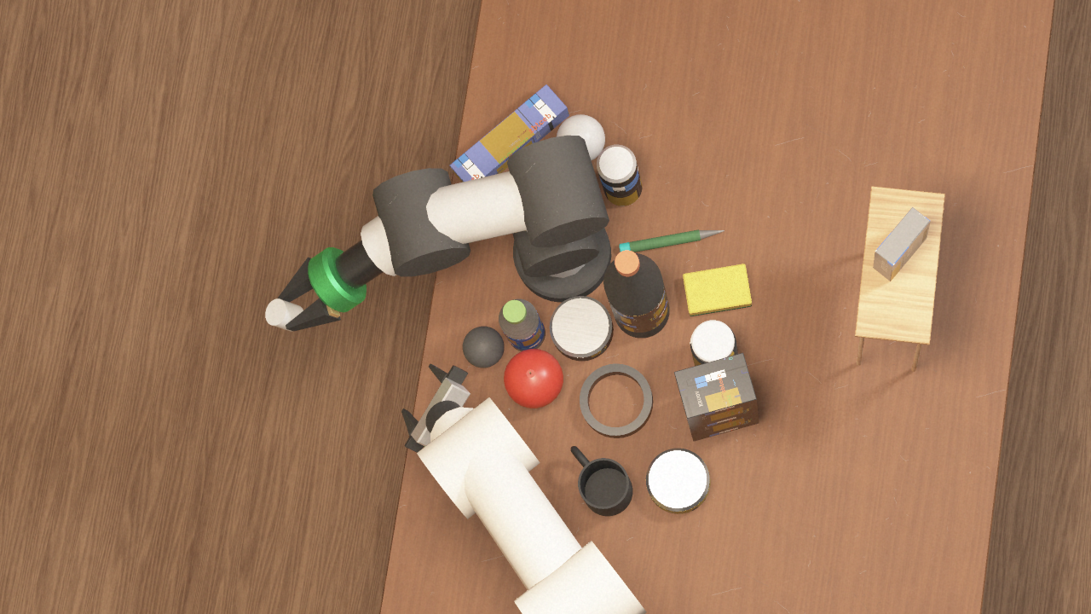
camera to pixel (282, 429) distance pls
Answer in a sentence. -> The camera is separated from pixel (282, 429) by 411 centimetres.
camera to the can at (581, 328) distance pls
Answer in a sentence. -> The camera is separated from the can at (581, 328) by 338 centimetres.
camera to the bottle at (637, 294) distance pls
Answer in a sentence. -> The camera is separated from the bottle at (637, 294) by 319 centimetres.
